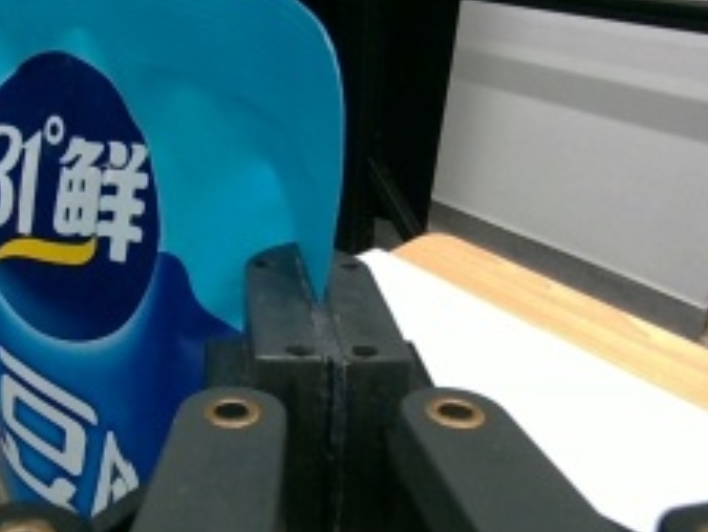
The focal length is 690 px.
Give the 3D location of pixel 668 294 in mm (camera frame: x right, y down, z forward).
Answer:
(651, 59, 1565)

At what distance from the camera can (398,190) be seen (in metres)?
1.55

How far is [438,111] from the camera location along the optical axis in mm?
1439

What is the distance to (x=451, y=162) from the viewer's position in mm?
1810

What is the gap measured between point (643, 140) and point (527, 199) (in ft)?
1.00

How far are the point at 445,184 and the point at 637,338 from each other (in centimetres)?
133.0

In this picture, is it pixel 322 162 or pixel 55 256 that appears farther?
pixel 55 256

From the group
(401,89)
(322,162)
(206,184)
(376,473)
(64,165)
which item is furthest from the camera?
(401,89)

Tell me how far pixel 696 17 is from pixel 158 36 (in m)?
1.08

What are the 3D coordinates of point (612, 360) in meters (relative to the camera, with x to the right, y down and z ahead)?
(0.180, 0.067, 0.522)

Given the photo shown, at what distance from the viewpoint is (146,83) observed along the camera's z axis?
14.3 cm

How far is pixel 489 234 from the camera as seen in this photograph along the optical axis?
182.3cm

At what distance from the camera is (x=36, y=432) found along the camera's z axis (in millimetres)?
188

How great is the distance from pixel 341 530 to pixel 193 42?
8.7 cm

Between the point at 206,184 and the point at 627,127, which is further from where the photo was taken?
the point at 627,127

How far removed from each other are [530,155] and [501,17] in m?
0.32

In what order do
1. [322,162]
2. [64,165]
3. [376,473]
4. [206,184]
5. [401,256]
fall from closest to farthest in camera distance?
[376,473]
[322,162]
[206,184]
[64,165]
[401,256]

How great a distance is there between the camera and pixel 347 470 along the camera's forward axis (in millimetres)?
82

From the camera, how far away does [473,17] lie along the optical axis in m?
1.62

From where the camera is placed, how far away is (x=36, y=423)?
18.6 centimetres

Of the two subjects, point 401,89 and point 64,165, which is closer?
point 64,165

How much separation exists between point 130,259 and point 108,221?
0.01m

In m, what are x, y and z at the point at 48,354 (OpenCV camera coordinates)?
(-0.083, 0.024, 0.176)
